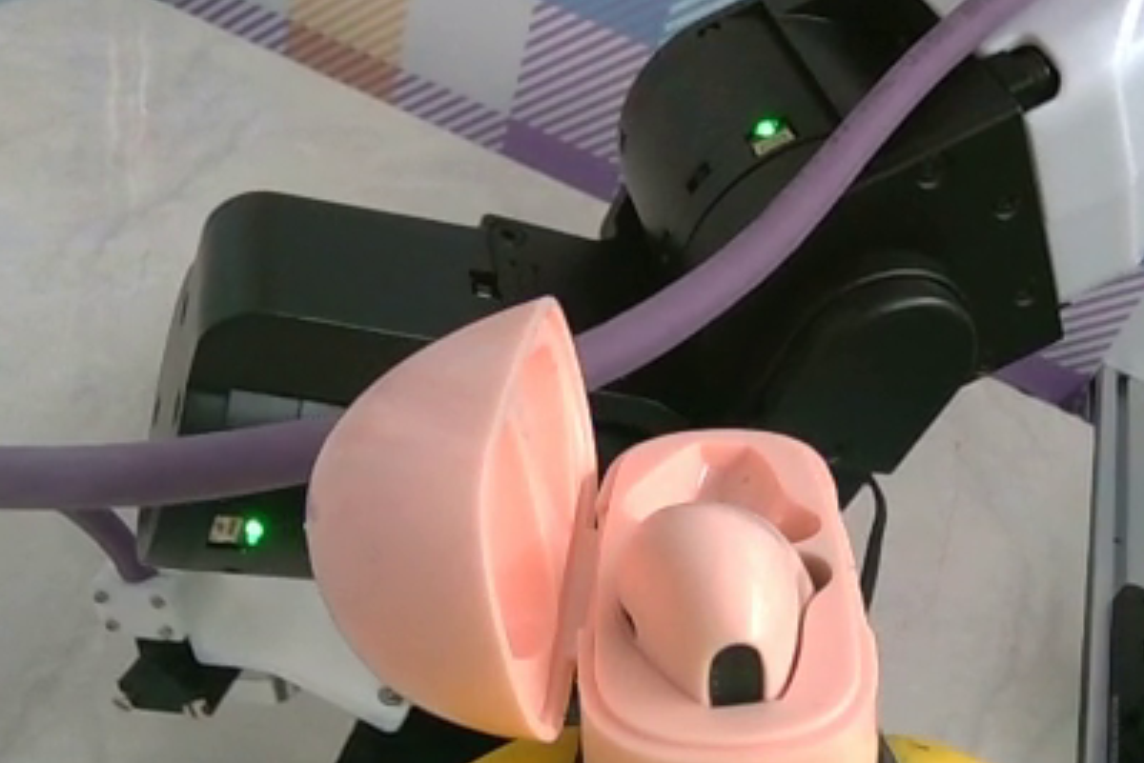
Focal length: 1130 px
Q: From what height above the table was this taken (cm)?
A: 36.5cm
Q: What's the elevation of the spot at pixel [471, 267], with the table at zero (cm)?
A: 24.2cm
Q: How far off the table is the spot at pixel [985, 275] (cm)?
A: 27.6cm
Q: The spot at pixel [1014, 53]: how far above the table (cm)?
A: 30.9cm
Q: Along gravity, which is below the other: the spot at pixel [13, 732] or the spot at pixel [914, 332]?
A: The spot at pixel [13, 732]
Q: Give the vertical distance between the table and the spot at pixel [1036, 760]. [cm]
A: 0.0cm
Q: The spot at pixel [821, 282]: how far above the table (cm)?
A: 27.3cm
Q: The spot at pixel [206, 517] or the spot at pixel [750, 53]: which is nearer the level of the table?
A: The spot at pixel [206, 517]
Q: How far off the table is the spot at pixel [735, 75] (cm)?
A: 28.5cm
